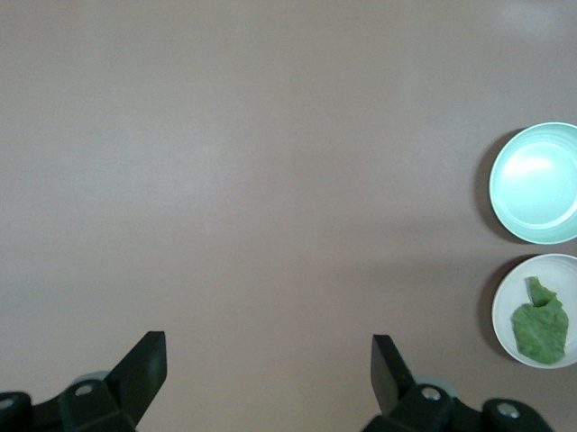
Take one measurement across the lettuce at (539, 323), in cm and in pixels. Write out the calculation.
Actual span ≈ 12.9 cm
Endpoints: (535, 360), (544, 287)
Span in the image = sqrt((544 - 535)^2 + (360 - 287)^2) = 74 px
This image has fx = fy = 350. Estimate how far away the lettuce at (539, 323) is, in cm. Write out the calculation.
Depth = focal length * actual span / span in the image = 350 * 12.9 / 74 = 61.0 cm
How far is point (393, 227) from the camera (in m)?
0.59
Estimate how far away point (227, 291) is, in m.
0.60
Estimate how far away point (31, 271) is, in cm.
59.2
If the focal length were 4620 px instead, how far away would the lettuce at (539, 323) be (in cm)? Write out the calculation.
Depth = focal length * actual span / span in the image = 4620 * 12.9 / 74 = 805.4 cm
